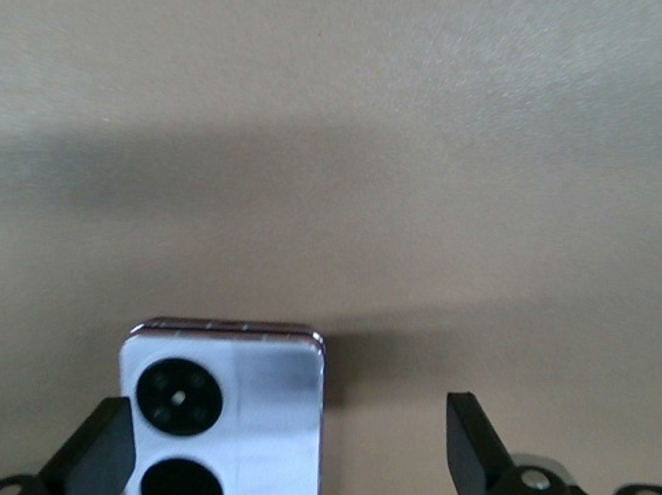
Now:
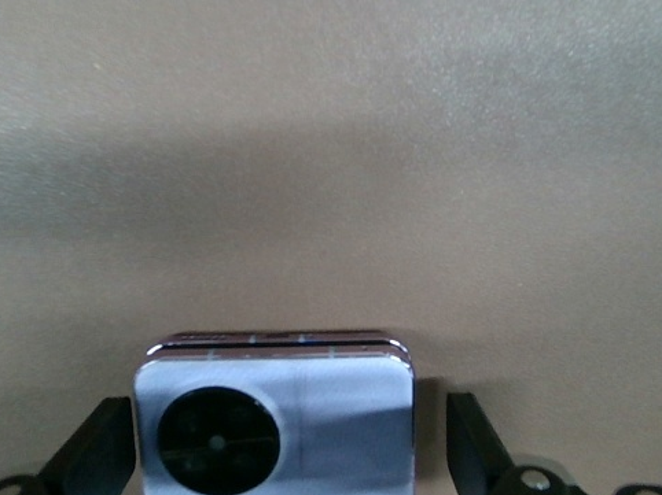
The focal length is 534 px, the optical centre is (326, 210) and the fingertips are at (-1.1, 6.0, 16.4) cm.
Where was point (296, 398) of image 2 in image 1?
[236, 370]
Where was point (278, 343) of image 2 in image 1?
[226, 329]
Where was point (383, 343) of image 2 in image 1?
[304, 334]
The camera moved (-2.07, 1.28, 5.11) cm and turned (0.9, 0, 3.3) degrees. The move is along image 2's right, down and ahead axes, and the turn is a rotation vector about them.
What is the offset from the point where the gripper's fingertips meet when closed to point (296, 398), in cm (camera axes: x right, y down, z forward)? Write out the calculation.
Same point in image 1: (236, 370)
Lens distortion: small
With the camera's turn undone = (236, 370) rotated by (-0.9, 0, -3.3) degrees = (245, 384)
Disparity in x = 245 - 296 = -51 px
Pixels from centre = 245 - 326 = -81 px
Depth = (focal length * move right - pixels from centre * move ahead) / disparity = (534 * (-2.07) - (-81) * 5.11) / (-51) = (-1105.38 - (-413.91)) / (-51) = -691.47 / (-51) = 13.6 cm
Right of the camera = (x - centre x) * depth / focal length = (296 - 326) * 13.6 / 534 = -0.8 cm
Down from the camera = (y - centre y) * depth / focal length = (398 - 210) * 13.6 / 534 = 4.8 cm
From the fingertips = (right, down, depth) - fingertips = (-0.8, 4.8, 13.6) - (-1.1, 6.0, 16.4) = (0.3, -1.2, -2.8) cm
If I closed now, would that point be between the fingertips? maybe
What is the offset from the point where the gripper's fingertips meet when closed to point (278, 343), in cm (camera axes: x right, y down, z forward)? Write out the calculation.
Same point in image 1: (226, 329)
Lens distortion: small
With the camera's turn undone = (226, 329) rotated by (-0.9, 0, -3.3) degrees = (233, 343)
Disparity in x = 233 - 278 = -45 px
Pixels from centre = 233 - 326 = -93 px
Depth = (focal length * move right - pixels from centre * move ahead) / disparity = (534 * (-2.07) - (-93) * 5.11) / (-45) = (-1105.38 - (-475.23)) / (-45) = -630.15 / (-45) = 14.0 cm
Right of the camera = (x - centre x) * depth / focal length = (278 - 326) * 14.0 / 534 = -1.3 cm
Down from the camera = (y - centre y) * depth / focal length = (343 - 210) * 14.0 / 534 = 3.5 cm
From the fingertips = (right, down, depth) - fingertips = (-1.3, 3.5, 14.0) - (-1.1, 6.0, 16.4) = (-0.2, -2.5, -2.4) cm
If I closed now, would that point be between the fingertips? no
